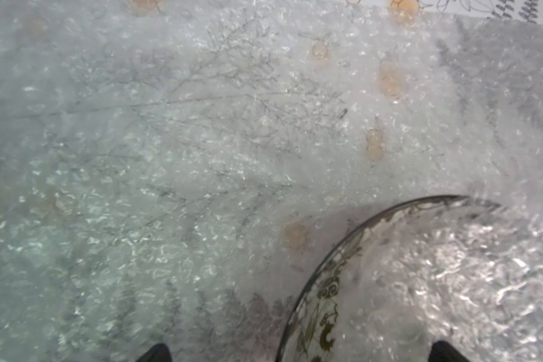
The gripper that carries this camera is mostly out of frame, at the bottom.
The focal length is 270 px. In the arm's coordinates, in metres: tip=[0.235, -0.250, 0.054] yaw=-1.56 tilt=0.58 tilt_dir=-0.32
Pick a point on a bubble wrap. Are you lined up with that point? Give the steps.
Bubble wrap: at (157, 138)
Going straight down, the gripper lands at: (280, 316)
Error right in the image ≈ -0.059 m
Error up in the image ≈ 0.081 m
Image right, in the arm's axes = (cos(yaw), sin(yaw)) = (cos(-1.56), sin(-1.56)) = (0.011, -1.000)
Image up, in the arm's axes = (-sin(yaw), cos(yaw)) = (1.000, 0.011)
Move = error right × image right + error up × image up = -0.059 × (0.011, -1.000) + 0.081 × (1.000, 0.011) = (0.080, 0.060) m
Target = tip + move = (0.235, -0.250) + (0.080, 0.060) = (0.315, -0.190) m
Distance to move = √(0.080² + 0.060²) = 0.100 m
Lined up (within 0.02 m)? 0.100 ≥ 0.02, so no
